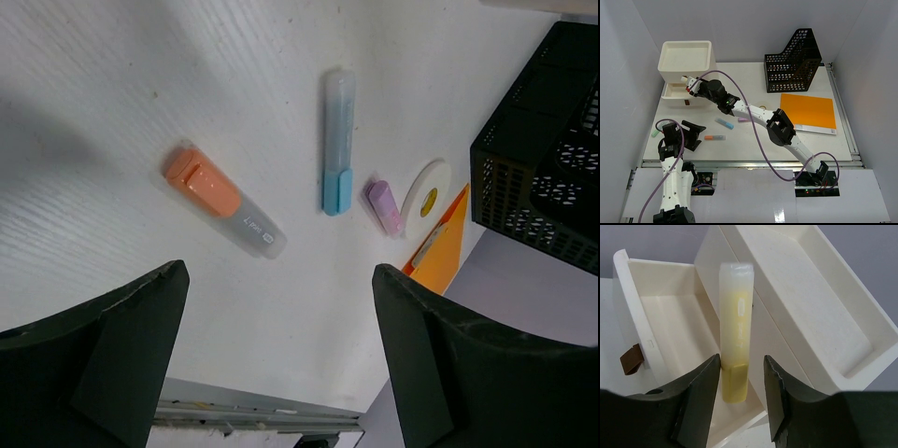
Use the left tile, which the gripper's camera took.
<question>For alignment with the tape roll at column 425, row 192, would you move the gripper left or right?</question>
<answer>right</answer>
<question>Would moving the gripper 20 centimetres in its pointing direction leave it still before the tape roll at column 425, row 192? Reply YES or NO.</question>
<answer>YES</answer>
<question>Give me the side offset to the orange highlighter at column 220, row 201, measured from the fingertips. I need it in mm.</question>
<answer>left by 36</answer>
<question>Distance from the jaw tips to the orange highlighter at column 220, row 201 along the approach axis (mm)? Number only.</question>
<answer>61</answer>
